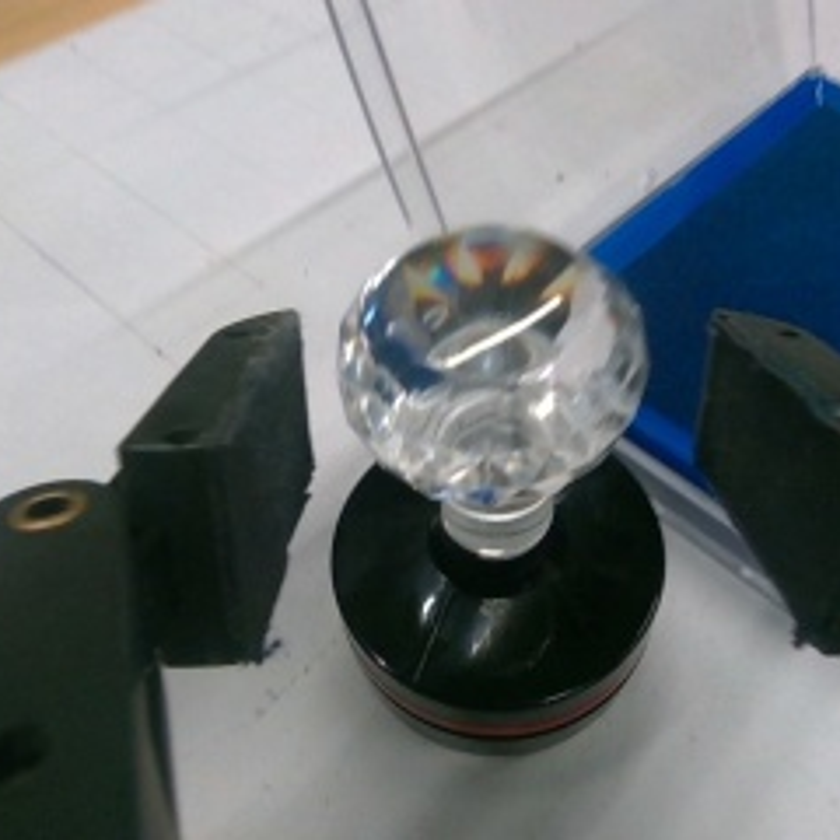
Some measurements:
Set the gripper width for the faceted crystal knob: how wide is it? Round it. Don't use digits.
Three centimetres.
